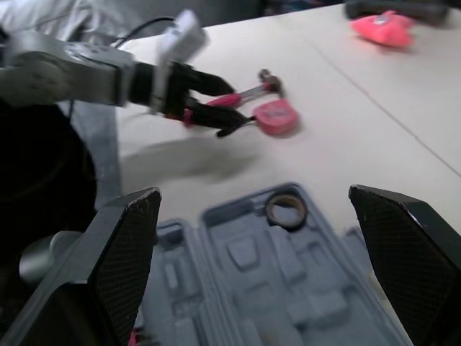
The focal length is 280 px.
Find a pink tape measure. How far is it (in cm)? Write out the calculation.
Location: (276, 117)
Endpoints: (258, 125), (294, 109)
Size in the image = sqrt((294 - 258)**2 + (125 - 109)**2) = 39 px
True size ~ 5.7 cm
Distance from the camera = focal length * true size / size in the image = 280 * 5.7 / 39 = 40.9 cm
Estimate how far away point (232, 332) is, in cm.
21.9
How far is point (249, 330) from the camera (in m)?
0.222
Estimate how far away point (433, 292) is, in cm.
6.2
